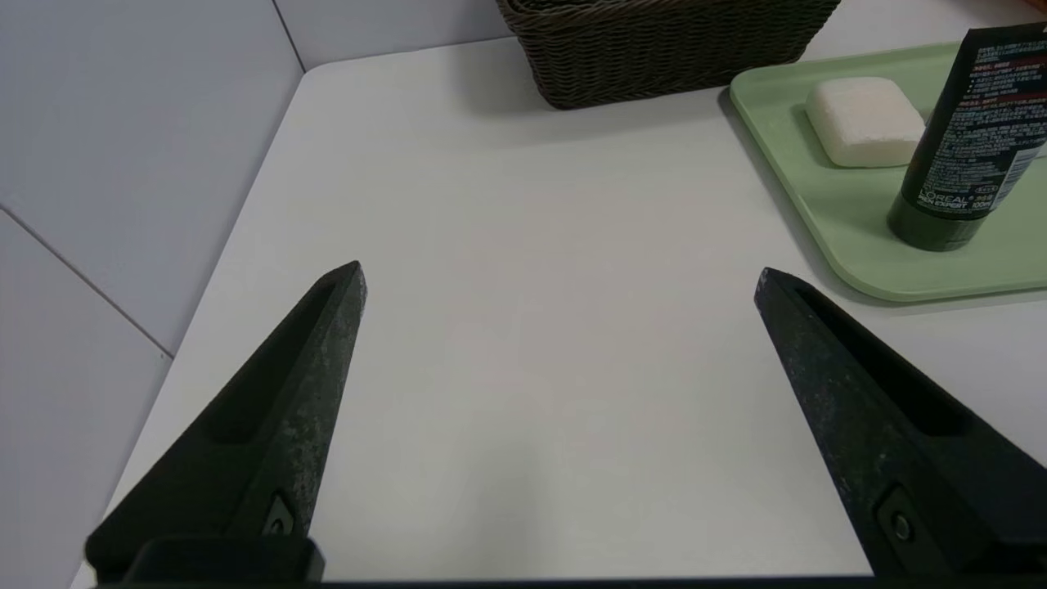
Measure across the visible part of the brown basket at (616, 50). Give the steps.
Actual size ≈ 24.3 cm
Edges: (527, 54), (801, 54)
Apparent size = 801 − 527 = 274 px
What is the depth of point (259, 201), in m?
0.448
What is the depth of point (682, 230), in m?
0.364
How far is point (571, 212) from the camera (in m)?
0.390
